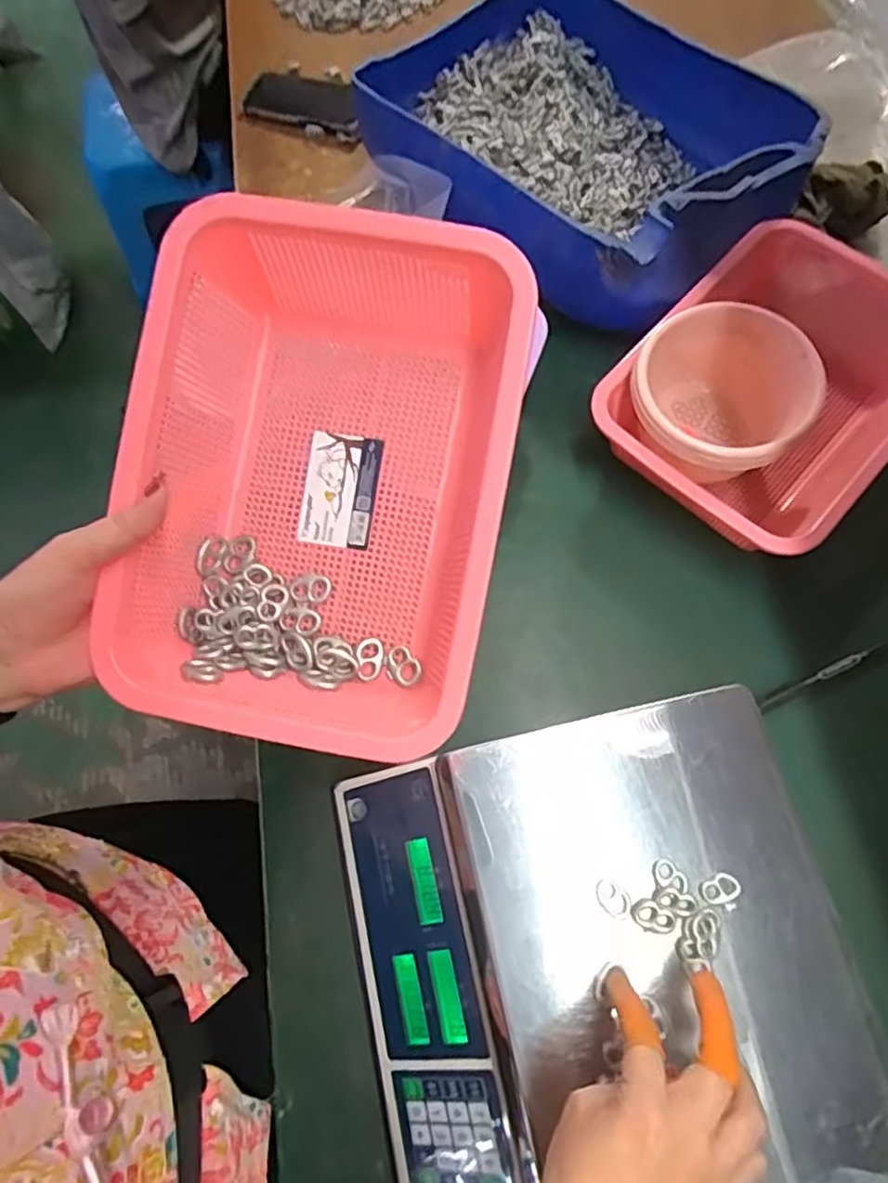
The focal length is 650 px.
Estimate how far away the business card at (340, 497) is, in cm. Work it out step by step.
Edges: (347, 435), (329, 547)
Physical size ≈ 6.9 cm
Size in the image = √((347 − 329)² + (547 − 435)²) = 113 px
Distance = focal length × physical size ÷ size in the image = 650 × 6.9 ÷ 113 = 39.7 cm
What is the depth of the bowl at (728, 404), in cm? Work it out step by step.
Edges: (629, 393), (826, 393)
Physical size ≈ 17.8 cm
Size in the image = 826 − 629 = 197 px
Distance = focal length × physical size ÷ size in the image = 650 × 17.8 ÷ 197 = 58.7 cm
